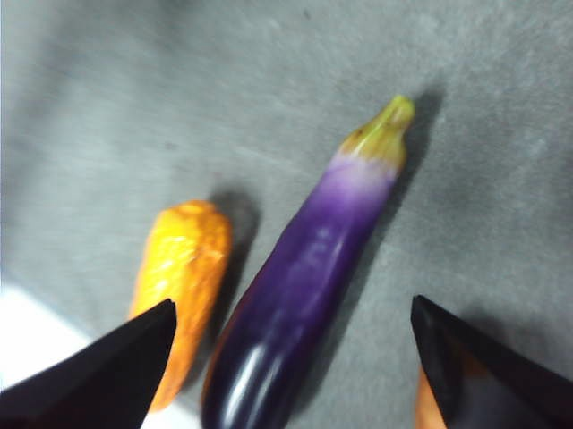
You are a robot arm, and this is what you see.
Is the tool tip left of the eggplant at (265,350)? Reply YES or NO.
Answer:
NO
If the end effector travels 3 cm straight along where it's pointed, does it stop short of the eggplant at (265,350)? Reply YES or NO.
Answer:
YES
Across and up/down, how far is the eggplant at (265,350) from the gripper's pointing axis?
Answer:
1.4 cm to the left; 5.9 cm down
